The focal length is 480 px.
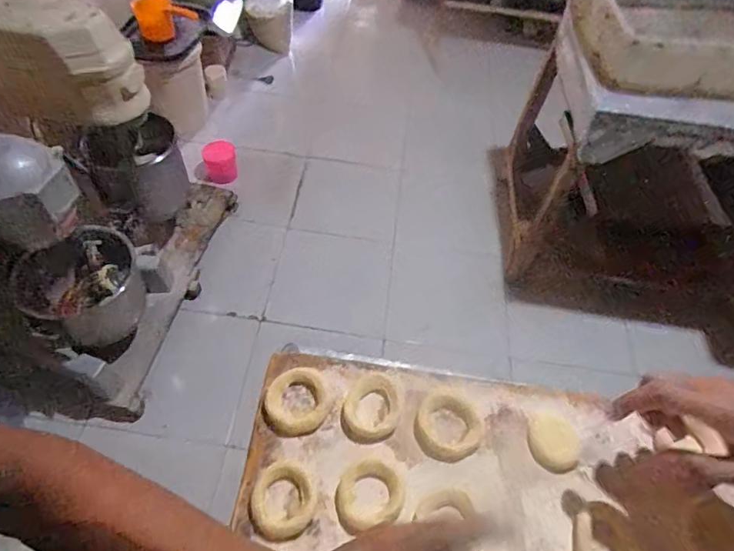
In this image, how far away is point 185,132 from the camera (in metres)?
1.701

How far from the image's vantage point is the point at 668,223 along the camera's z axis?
1.603m

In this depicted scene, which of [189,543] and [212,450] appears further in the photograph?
[212,450]

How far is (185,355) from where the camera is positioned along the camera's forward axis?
5.547 feet

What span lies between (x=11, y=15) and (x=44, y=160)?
1.019ft

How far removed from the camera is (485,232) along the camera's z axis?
6.008 ft

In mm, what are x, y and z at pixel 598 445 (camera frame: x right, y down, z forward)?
(222, 162, 477)

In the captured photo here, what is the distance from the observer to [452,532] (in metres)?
0.290

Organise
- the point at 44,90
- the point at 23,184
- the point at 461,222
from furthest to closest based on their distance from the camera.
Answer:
the point at 461,222, the point at 44,90, the point at 23,184

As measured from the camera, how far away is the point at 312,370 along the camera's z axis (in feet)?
1.601

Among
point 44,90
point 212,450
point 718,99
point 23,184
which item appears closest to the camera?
point 23,184

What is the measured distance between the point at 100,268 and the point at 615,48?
138.7cm

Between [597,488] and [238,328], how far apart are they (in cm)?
136.1

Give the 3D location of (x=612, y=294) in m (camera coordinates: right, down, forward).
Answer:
(0.884, 0.067, 1.782)

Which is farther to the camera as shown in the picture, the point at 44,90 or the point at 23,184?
the point at 44,90

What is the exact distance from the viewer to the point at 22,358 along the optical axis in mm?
1139

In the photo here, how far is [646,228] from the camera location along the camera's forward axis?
163.4cm

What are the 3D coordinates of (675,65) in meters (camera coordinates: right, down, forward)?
(0.702, -0.480, 1.119)

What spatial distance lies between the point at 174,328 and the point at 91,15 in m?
0.995

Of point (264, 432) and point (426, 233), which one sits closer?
point (264, 432)

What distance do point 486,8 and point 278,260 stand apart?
5.882ft

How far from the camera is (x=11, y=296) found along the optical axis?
3.515ft

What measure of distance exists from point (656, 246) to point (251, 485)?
1657 millimetres
